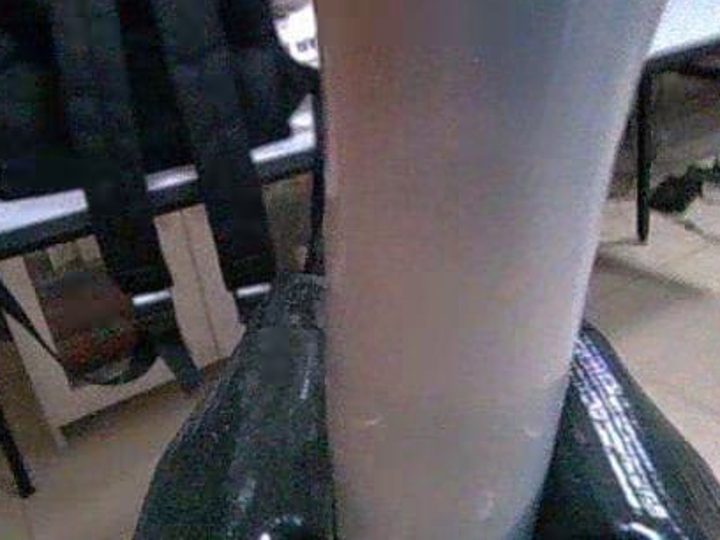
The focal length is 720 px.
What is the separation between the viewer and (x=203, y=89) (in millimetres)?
506

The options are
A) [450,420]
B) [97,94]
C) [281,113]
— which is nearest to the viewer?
[450,420]

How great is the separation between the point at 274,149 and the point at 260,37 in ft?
0.318

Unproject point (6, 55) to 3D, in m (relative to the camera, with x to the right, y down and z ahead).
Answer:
(-0.266, -0.161, 0.531)

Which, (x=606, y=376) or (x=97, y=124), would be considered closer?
(x=606, y=376)

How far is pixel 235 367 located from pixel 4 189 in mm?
582

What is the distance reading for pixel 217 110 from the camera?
20.14 inches

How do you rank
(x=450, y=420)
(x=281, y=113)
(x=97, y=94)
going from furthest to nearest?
(x=281, y=113) > (x=97, y=94) > (x=450, y=420)

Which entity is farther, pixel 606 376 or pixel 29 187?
pixel 29 187

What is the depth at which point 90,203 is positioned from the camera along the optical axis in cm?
49.9

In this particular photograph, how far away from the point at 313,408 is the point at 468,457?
0.015 m

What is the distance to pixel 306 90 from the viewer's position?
0.666 m

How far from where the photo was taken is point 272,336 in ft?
0.239

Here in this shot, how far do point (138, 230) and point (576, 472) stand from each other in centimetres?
49.1

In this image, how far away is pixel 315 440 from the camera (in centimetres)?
6.5

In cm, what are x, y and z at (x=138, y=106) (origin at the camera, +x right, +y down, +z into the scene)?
(-16.7, -12.3, 53.9)

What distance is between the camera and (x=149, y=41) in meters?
0.517

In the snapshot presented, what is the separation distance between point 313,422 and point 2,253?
1.847ft

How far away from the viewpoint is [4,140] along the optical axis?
0.555 meters

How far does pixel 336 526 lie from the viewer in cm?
6.6

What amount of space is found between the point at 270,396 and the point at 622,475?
3.1cm

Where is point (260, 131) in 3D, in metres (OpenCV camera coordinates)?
(-0.088, -0.122, 0.635)

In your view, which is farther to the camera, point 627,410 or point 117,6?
point 117,6
